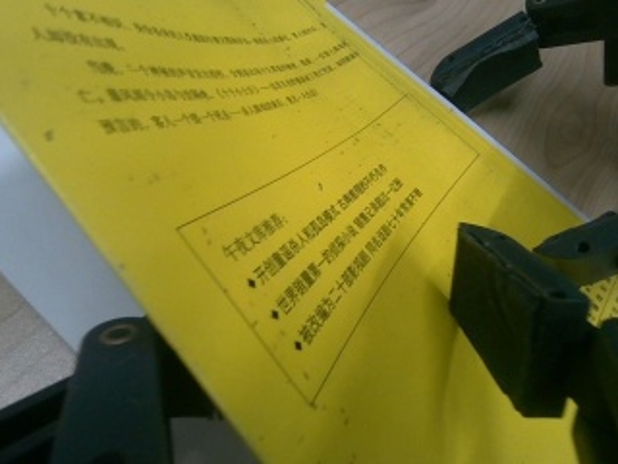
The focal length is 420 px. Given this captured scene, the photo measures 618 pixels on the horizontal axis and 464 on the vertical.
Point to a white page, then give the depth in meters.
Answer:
[0, 223], 0.114 meters

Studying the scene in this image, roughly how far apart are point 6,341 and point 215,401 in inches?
2.86

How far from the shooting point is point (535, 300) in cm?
6.6

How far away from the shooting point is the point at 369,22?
192 mm

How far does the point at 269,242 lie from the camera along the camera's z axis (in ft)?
0.27

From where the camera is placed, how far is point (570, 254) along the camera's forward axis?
12.2 centimetres

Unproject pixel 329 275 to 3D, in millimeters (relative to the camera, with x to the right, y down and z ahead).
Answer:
(5, 10, 99)

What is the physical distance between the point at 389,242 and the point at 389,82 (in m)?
0.07

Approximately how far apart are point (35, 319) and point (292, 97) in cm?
9.4

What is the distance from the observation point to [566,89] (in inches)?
8.37

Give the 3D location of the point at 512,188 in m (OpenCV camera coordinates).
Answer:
(0.076, -0.016, 0.156)

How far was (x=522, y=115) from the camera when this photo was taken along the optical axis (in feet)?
0.64

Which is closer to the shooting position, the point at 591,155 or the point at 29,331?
the point at 29,331

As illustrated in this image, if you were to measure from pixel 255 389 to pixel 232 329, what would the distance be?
0.034 ft

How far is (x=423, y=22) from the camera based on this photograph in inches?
8.00

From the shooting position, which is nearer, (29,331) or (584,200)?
(29,331)

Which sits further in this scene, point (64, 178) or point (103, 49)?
point (103, 49)

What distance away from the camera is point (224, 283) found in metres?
0.07
